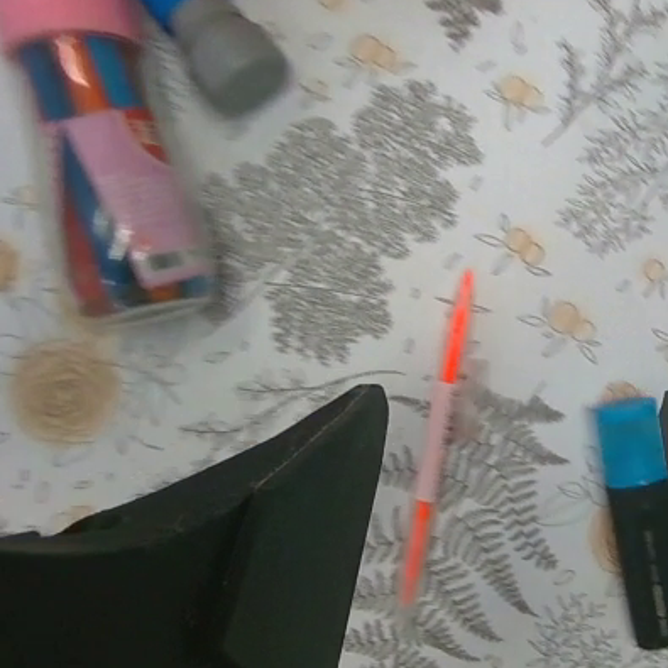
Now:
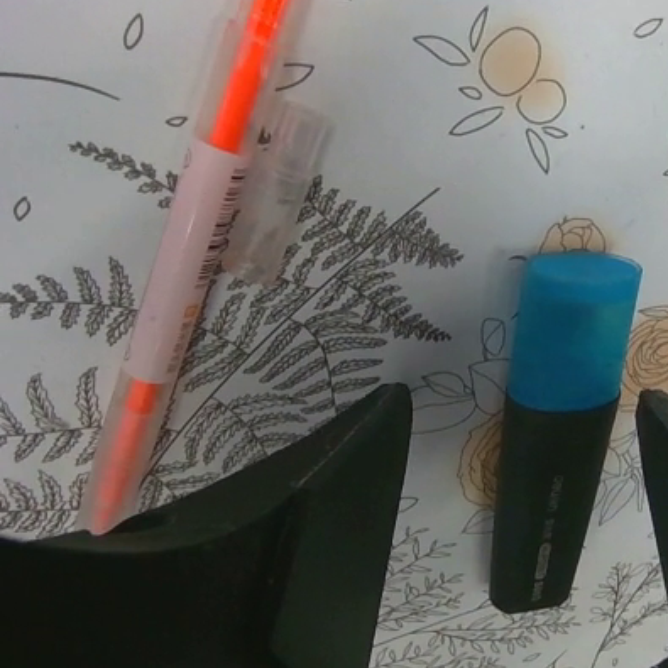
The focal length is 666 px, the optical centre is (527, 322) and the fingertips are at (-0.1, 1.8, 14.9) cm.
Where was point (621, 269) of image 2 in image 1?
[650, 401]
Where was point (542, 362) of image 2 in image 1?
[618, 456]
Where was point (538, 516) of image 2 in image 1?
[645, 564]
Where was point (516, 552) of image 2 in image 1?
[642, 599]
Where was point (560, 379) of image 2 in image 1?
[631, 465]
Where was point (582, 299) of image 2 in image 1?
[632, 417]
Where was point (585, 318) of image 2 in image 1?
[636, 427]
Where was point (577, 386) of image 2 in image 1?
[642, 469]
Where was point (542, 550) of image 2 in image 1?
[655, 591]
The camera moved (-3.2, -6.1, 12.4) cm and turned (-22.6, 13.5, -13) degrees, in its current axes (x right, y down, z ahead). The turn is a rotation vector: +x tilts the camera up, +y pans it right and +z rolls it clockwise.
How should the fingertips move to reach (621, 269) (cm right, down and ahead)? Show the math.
Same point in image 1: (650, 401)
Lens distortion: small
Without the rotation = (650, 401) rotated by (22.6, -13.5, 13) degrees = (502, 143)
Shift in y = 143 - 269 = -126 px
Pixels from centre = 143 - 322 = -179 px
Depth = (focal length * move down - pixels from centre * move ahead) / shift = (666 * (-6.1) - (-179) * 12.4) / (-126) = (-4062.6 - (-2219.6)) / (-126) = -1843 / (-126) = 14.6 cm
Right of the camera = (x - centre x) * depth / focal length = (621 - 527) * 14.6 / 666 = 2.1 cm
Down from the camera = (y - centre y) * depth / focal length = (269 - 322) * 14.6 / 666 = -1.2 cm
From the fingertips = (right, down, depth) - fingertips = (2.1, -1.2, 14.6) - (-0.1, 1.8, 14.9) = (2.2, -3.0, -0.3) cm
Between the fingers? no
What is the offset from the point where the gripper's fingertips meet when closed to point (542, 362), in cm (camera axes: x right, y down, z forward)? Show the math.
Same point in image 1: (618, 456)
Lens distortion: small
Without the rotation = (618, 456) rotated by (22.6, -13.5, 13) degrees = (457, 190)
Shift in y = 190 - 362 = -172 px
Pixels from centre = 190 - 322 = -132 px
Depth = (focal length * move down - pixels from centre * move ahead) / shift = (666 * (-6.1) - (-132) * 12.4) / (-172) = (-4062.6 - (-1636.8)) / (-172) = -2425.8 / (-172) = 14.1 cm
Right of the camera = (x - centre x) * depth / focal length = (542 - 527) * 14.1 / 666 = 0.3 cm
Down from the camera = (y - centre y) * depth / focal length = (362 - 322) * 14.1 / 666 = 0.8 cm
From the fingertips = (right, down, depth) - fingertips = (0.3, 0.8, 14.1) - (-0.1, 1.8, 14.9) = (0.4, -1.0, -0.8) cm
Between the fingers? maybe
